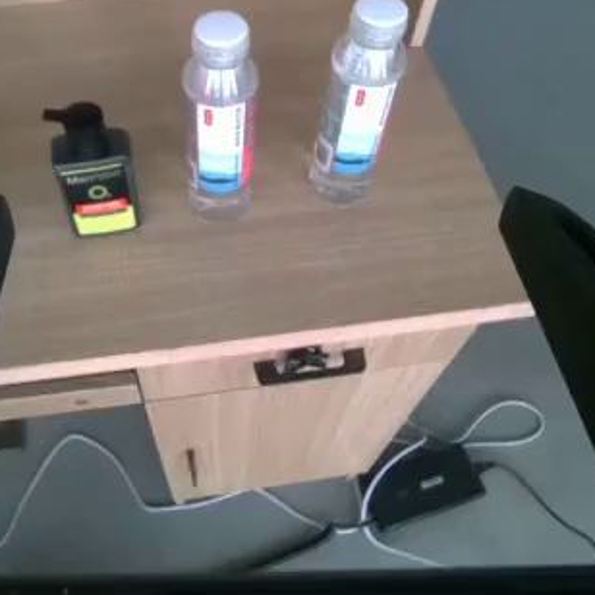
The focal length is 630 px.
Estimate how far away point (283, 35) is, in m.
0.745
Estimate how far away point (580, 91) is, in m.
1.725
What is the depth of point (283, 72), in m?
0.716
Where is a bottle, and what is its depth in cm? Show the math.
Position in the image: (368, 53)
Opposite edges: (328, 91), (390, 104)
Size in pixels = √((390 − 328)² + (104 − 91)²) = 63 px
True size ≈ 4.9 cm
Depth = focal length × true size / size in pixels = 630 × 4.9 / 63 = 49.0 cm
